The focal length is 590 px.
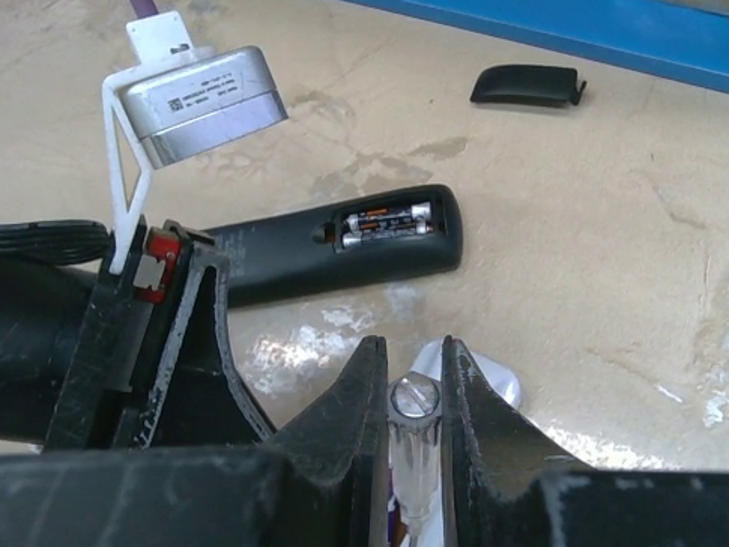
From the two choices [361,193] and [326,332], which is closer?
[326,332]

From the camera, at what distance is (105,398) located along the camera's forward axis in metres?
0.18

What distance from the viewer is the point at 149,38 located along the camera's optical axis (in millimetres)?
197

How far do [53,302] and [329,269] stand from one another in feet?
0.46

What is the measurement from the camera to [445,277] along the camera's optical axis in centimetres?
29.4

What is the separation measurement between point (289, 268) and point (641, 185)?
181 mm

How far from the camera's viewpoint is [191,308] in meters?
0.18

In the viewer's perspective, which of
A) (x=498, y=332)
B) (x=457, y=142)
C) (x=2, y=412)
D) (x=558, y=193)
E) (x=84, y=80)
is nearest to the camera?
(x=2, y=412)

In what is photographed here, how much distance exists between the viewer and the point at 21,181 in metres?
0.41

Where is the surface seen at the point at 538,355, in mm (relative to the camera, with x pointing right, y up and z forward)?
(80, -37, 264)

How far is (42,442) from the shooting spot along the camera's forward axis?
184 mm

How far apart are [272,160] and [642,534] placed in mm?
346

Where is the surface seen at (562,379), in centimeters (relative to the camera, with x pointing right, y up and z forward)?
(8.8, -4.7, 25.6)

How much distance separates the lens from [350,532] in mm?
61

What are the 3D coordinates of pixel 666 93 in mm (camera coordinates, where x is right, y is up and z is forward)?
(161, 96, 302)

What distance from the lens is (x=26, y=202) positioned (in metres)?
0.40

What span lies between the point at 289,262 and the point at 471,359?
190 mm

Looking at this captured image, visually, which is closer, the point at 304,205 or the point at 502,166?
the point at 502,166

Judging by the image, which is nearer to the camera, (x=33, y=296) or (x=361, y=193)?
(x=33, y=296)

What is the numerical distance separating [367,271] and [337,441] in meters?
0.21

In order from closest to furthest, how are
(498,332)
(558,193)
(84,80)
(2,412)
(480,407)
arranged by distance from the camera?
1. (480,407)
2. (2,412)
3. (498,332)
4. (558,193)
5. (84,80)

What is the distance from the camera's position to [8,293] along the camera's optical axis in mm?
174

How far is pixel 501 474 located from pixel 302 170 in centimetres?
29.8
